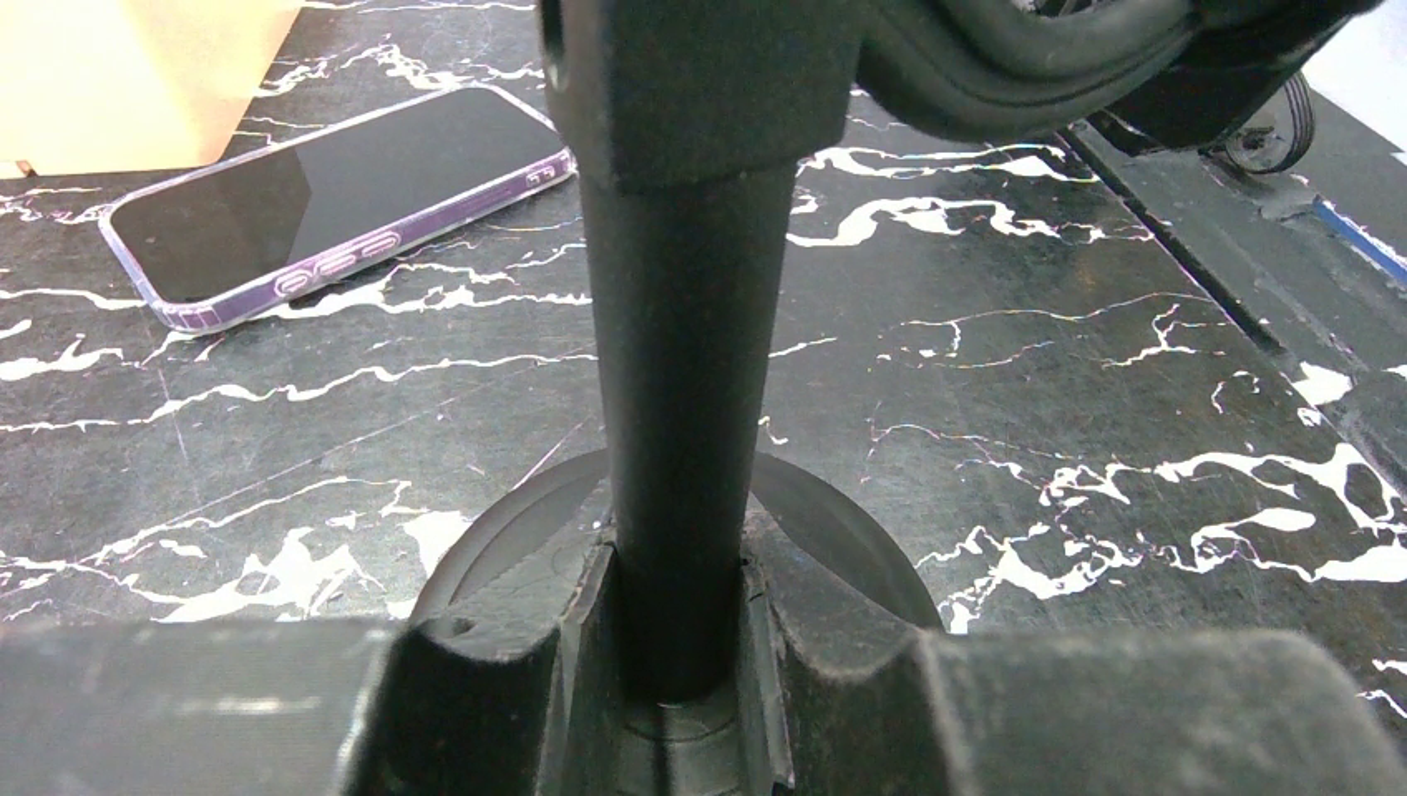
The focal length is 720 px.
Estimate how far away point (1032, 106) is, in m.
0.061
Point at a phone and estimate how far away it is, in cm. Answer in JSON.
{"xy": [251, 231], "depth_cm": 23.6}
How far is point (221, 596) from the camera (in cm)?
16.1
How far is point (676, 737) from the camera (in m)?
0.117
